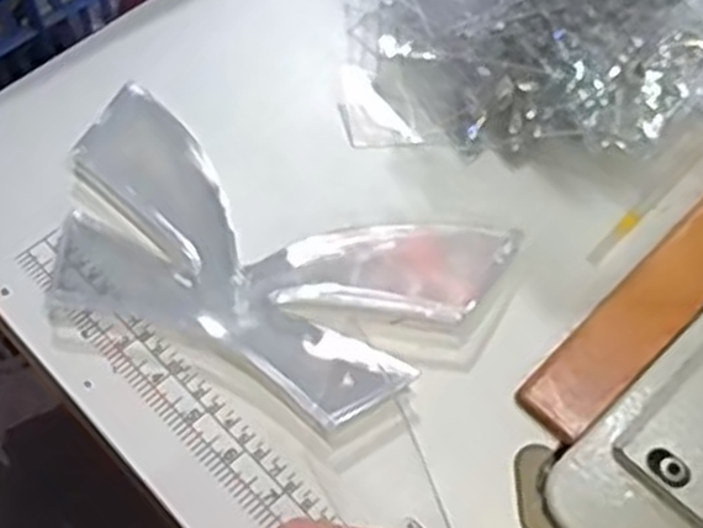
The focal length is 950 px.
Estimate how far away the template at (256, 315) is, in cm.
46.2
